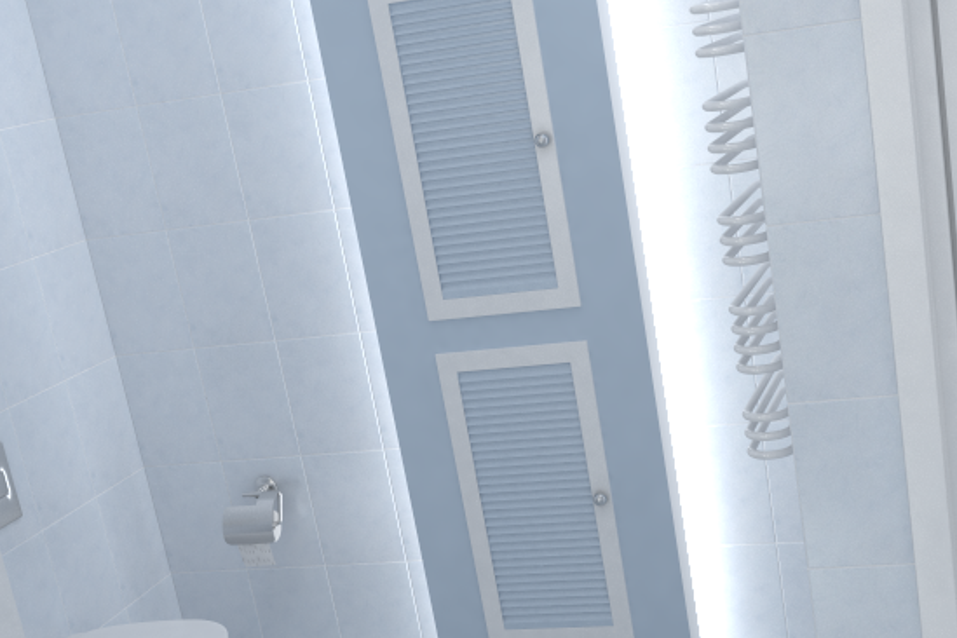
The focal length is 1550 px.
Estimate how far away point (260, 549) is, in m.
4.290
